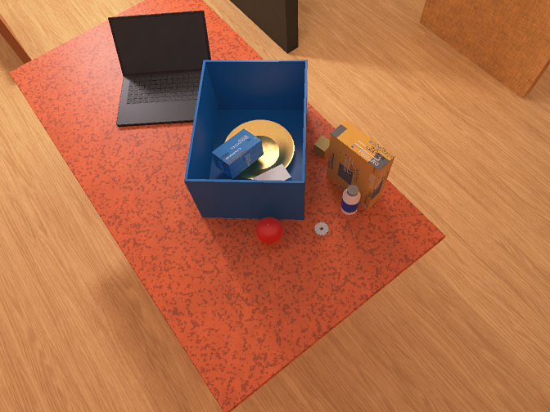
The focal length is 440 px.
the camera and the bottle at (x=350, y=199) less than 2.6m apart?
Yes.
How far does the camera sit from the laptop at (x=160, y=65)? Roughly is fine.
Roughly 1.5m.
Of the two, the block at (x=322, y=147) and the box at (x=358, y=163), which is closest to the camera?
The box.
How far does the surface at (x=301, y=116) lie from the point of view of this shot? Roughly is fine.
Roughly 1.4m.
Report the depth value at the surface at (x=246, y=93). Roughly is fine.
Roughly 1.4m.
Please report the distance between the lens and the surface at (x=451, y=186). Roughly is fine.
Roughly 2.0m.
